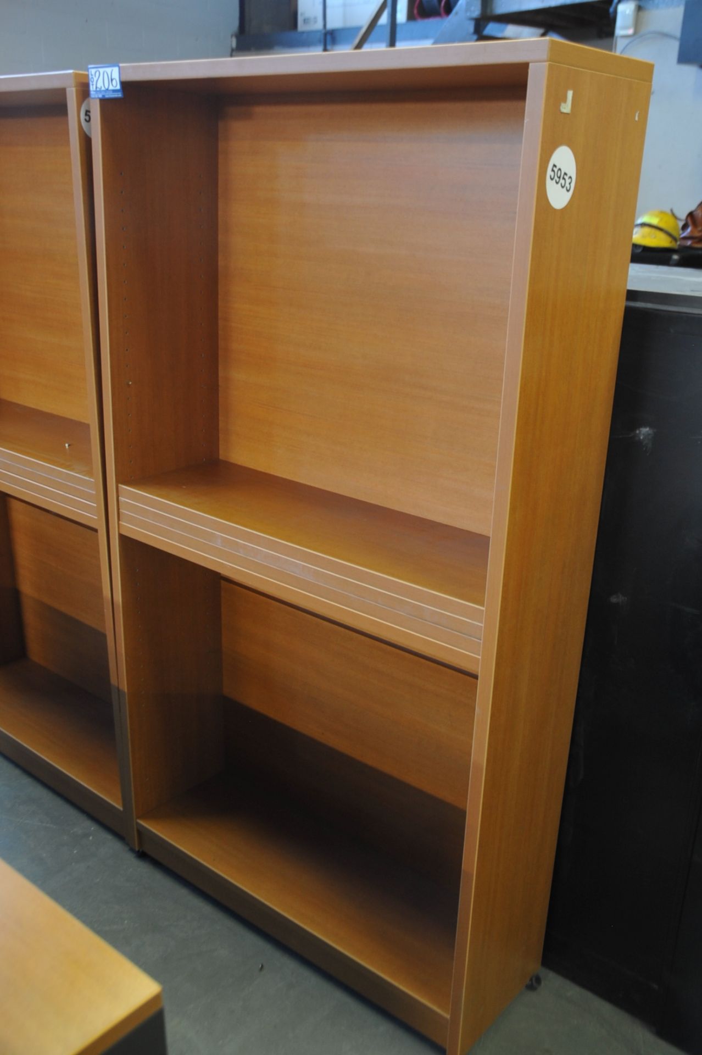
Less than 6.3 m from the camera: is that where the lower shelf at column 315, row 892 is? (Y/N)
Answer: Y
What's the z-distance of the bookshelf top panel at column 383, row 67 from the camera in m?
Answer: 2.16 m
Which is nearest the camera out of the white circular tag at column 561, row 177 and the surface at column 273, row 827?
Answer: the white circular tag at column 561, row 177
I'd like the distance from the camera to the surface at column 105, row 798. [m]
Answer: 3.12 m
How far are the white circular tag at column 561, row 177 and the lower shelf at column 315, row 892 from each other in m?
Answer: 1.55 m
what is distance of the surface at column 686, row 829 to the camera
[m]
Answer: 2.48 m
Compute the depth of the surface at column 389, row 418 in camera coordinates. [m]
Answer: 2.62 m
